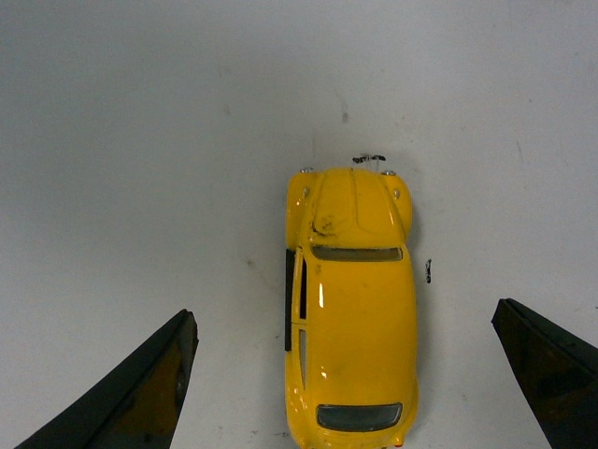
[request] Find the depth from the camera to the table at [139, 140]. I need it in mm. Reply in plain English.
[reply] The range from the camera to the table at [139, 140] is 153 millimetres.
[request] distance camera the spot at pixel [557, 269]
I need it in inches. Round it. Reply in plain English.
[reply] Along the camera's viewing axis, the spot at pixel [557, 269] is 6 inches out.
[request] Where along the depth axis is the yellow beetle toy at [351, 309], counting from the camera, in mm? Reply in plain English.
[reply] The range from the camera to the yellow beetle toy at [351, 309] is 112 millimetres.
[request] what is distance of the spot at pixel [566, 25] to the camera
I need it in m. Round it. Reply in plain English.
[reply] The spot at pixel [566, 25] appears at a camera distance of 0.18 metres.
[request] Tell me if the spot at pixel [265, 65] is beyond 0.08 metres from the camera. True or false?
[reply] true
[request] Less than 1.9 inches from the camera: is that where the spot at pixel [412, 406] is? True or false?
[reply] false
